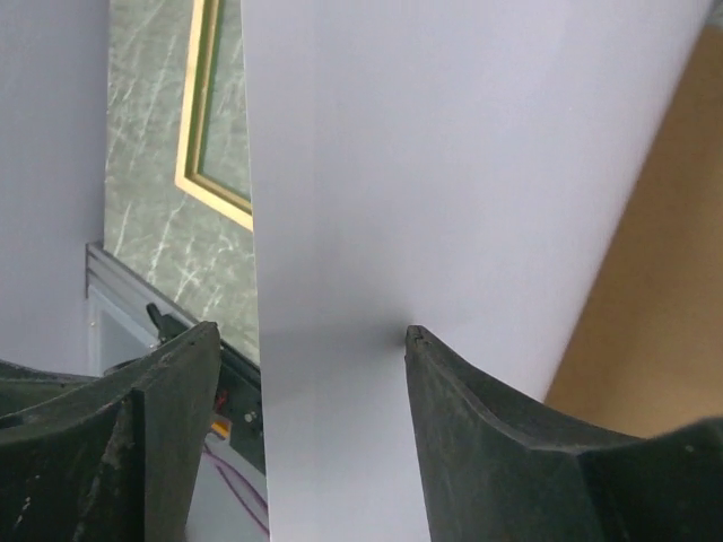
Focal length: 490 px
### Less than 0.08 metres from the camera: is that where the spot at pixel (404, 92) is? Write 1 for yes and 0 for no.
0

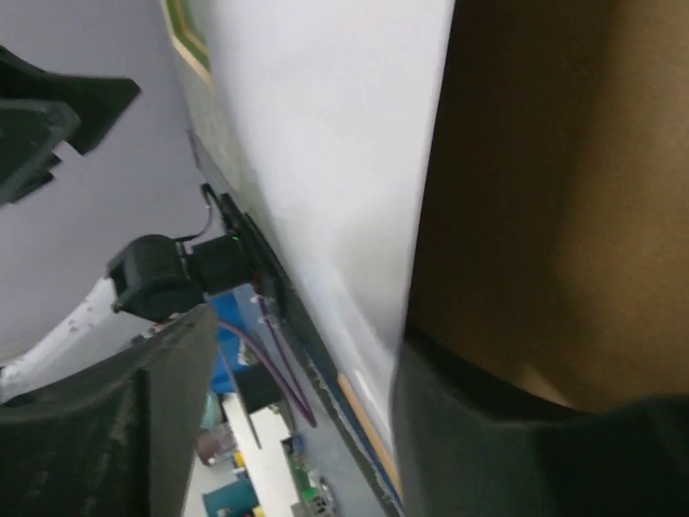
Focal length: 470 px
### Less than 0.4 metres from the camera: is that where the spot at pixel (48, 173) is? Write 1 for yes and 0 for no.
1

